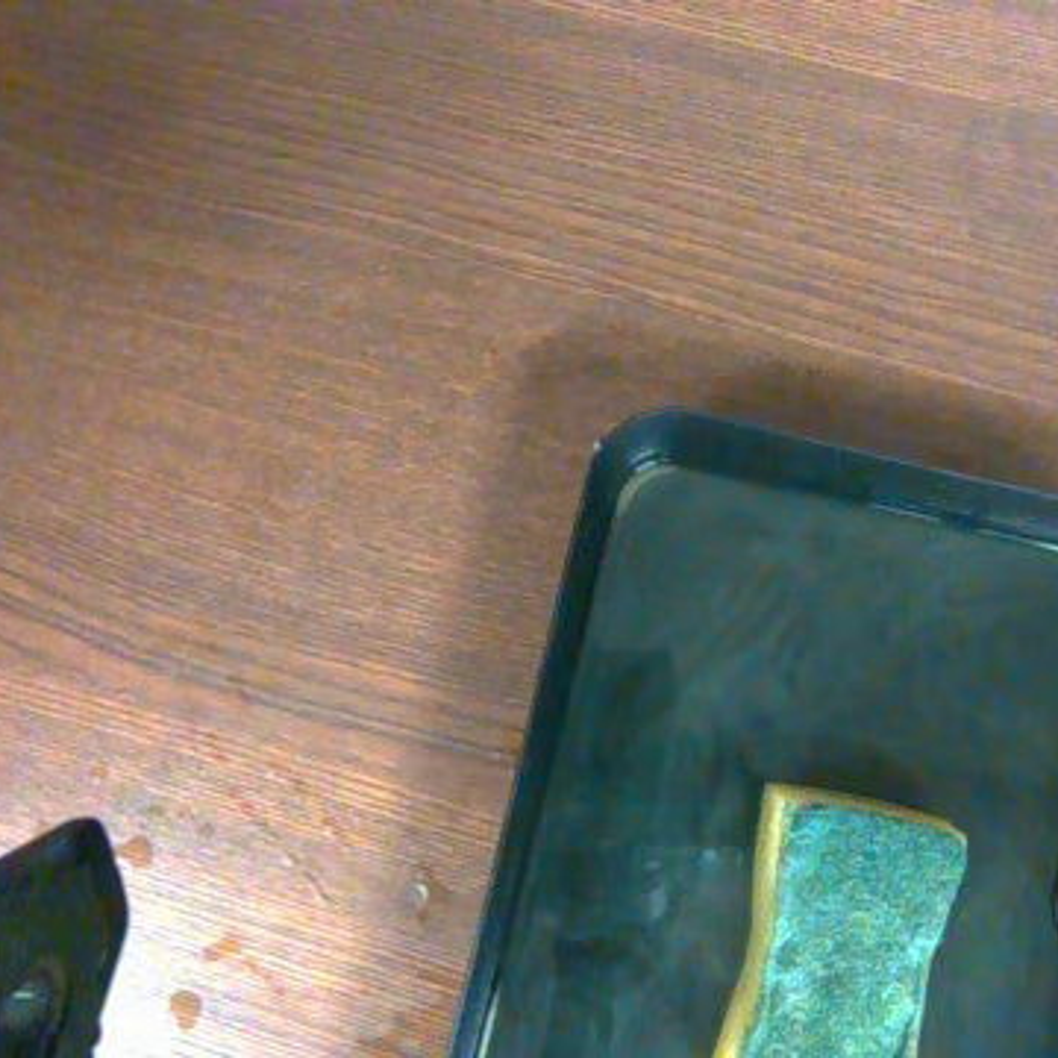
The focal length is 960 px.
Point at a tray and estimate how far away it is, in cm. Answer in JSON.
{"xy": [871, 627], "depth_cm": 30.6}
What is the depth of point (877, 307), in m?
0.327
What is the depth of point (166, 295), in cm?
33.6
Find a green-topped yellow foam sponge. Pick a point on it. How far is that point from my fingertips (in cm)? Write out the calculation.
Where the fingertips would meet: pixel (586, 867), depth: about 9.5 cm
Green-topped yellow foam sponge: pixel (859, 871), depth: about 26.8 cm
Forward = object depth - fingertip depth = 26.8 - 9.5 = 17.3 cm
Right of the fingertips: about 7.5 cm
Down from the fingertips: about 6.3 cm
Straight-line distance = sqrt(forward^2 + right^2 + down^2) = sqrt(17.3^2 + 7.5^2 + 6.3^2) = 19.9 cm
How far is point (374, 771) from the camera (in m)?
0.306
